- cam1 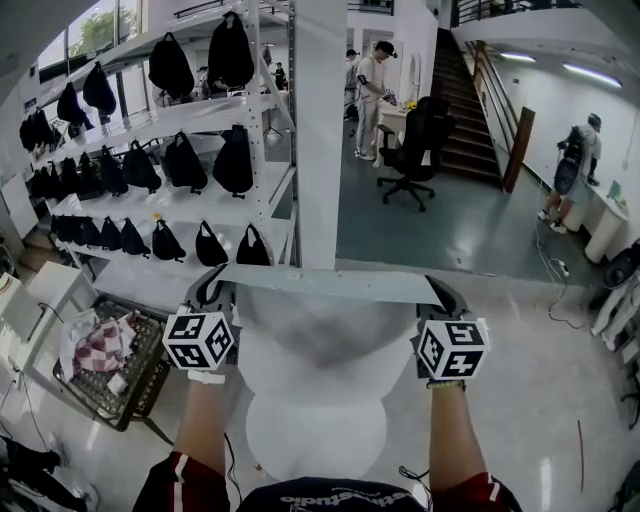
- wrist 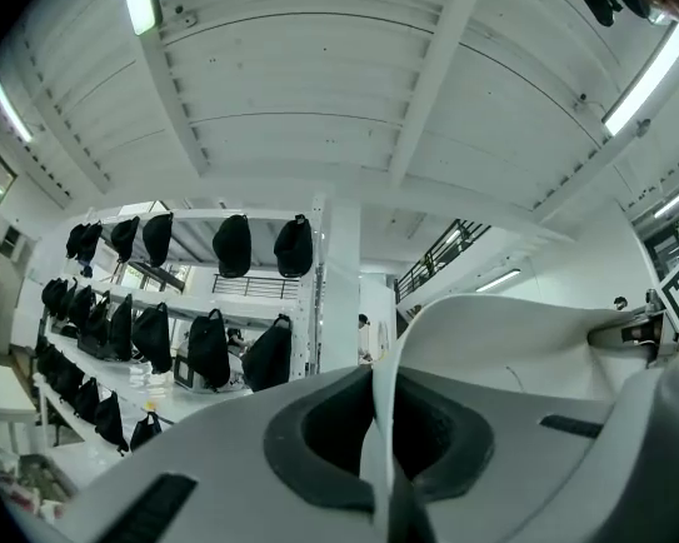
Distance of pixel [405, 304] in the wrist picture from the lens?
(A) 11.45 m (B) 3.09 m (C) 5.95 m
(C)
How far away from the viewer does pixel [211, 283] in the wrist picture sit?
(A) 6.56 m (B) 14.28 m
(A)
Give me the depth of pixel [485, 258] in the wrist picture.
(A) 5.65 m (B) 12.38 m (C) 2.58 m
(C)
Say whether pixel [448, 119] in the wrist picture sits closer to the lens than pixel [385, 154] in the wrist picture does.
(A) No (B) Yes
(B)
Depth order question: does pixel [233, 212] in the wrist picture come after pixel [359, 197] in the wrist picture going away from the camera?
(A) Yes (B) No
(B)
